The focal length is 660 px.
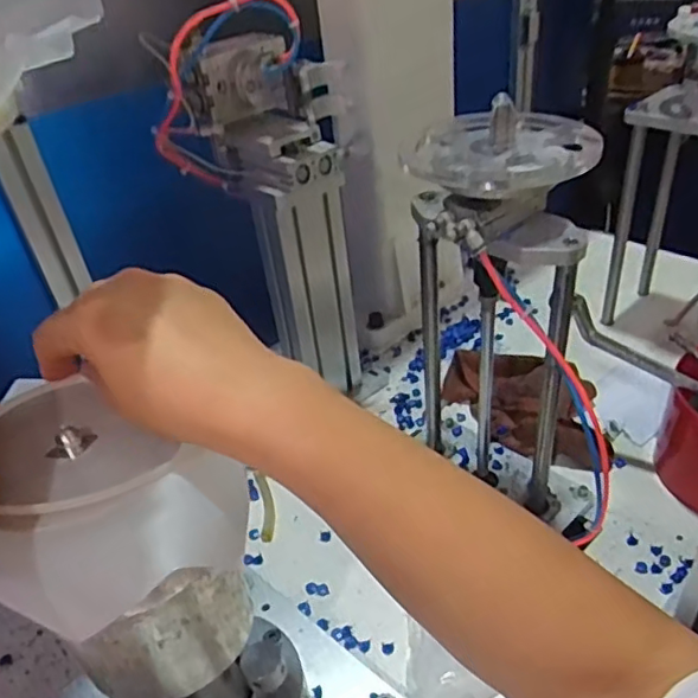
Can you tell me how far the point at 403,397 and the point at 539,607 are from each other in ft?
1.810

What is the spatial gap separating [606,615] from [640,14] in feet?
4.966

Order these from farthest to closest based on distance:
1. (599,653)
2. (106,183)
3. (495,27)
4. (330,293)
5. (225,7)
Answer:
(495,27), (106,183), (330,293), (225,7), (599,653)

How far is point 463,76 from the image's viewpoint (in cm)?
110.9

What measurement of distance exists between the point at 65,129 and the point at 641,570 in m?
0.782

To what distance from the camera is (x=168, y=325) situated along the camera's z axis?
11.97 inches

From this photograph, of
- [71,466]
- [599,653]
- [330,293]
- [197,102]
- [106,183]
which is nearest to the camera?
[599,653]

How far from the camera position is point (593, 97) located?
5.088ft

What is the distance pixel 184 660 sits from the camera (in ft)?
1.278

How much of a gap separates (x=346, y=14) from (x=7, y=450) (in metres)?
0.588

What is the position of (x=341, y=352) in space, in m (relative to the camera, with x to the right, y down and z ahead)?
(-0.007, 0.010, 0.783)

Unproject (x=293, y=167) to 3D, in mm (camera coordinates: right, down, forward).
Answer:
(-47, -153, 628)

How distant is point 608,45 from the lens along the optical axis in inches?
57.61

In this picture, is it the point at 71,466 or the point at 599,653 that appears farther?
the point at 71,466

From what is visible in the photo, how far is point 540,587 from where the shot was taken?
10.32 inches

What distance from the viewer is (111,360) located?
30.1 cm

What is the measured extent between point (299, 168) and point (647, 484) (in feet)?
1.508

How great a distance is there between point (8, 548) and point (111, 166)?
65.8cm

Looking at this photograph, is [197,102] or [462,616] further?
[197,102]

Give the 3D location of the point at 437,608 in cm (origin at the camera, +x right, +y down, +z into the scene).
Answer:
(3.8, 11.2, 26.9)

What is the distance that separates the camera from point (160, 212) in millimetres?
879

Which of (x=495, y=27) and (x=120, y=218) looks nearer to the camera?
(x=120, y=218)

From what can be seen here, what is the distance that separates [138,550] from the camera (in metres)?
0.277
